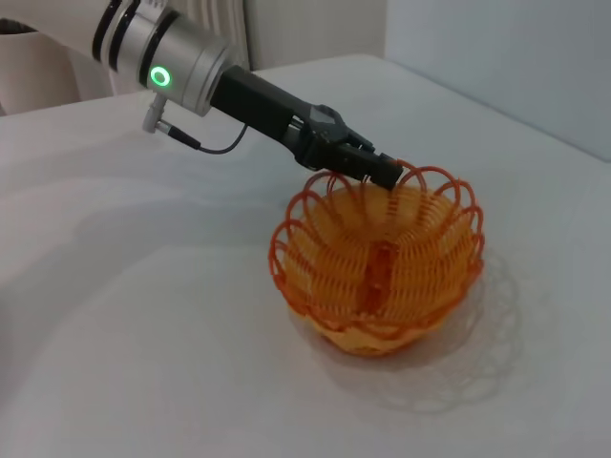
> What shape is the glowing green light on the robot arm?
A round ring
> The spot at [220, 273] to the spot at [546, 118], how far in mm?
339
> Distance, the spot at [358, 355] to the basket @ [382, 277] in mm?
62
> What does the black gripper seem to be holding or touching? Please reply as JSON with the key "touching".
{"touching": "the rim of the basket"}
> For this image, determine the depth of the spot at [220, 273]. Answer in mm.
376
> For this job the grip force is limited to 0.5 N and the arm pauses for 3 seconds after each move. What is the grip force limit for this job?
0.5 N
> What's the distance from my viewpoint to the basket @ [382, 277] in mm?
354
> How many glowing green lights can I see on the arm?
Just one
